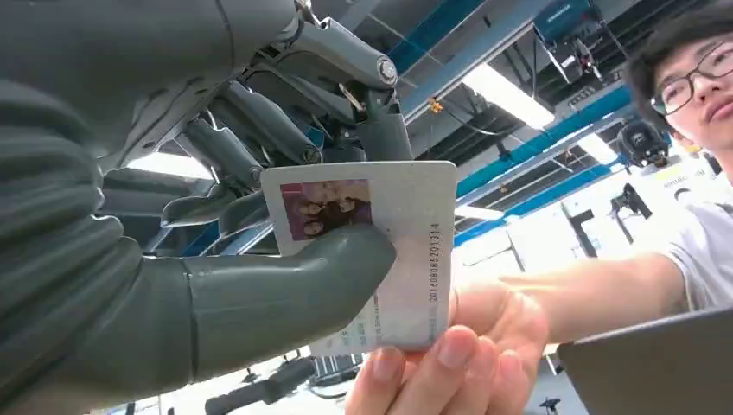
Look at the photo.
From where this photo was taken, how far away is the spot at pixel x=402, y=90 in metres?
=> 2.565 m
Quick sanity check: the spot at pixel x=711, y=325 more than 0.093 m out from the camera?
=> yes
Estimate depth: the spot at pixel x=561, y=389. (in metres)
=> 2.186 m
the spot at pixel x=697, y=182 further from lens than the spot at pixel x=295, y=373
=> yes
